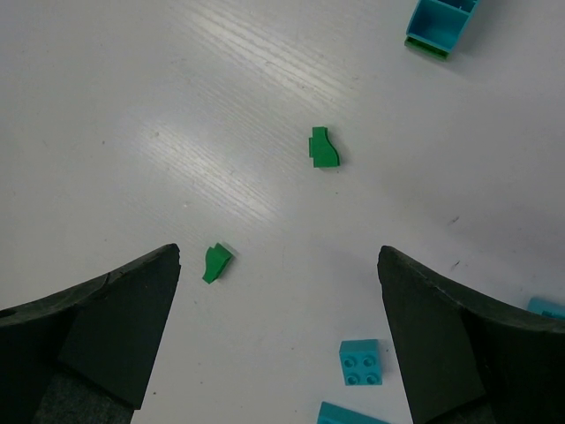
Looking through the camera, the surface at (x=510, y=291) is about 26.5 centimeters away.
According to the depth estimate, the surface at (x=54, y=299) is 8.9 centimeters from the camera.
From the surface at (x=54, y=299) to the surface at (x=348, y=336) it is 26.3 centimeters.
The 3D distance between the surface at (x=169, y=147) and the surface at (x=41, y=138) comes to 15.8 centimeters.
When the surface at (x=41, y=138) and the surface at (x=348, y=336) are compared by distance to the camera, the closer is the surface at (x=348, y=336).
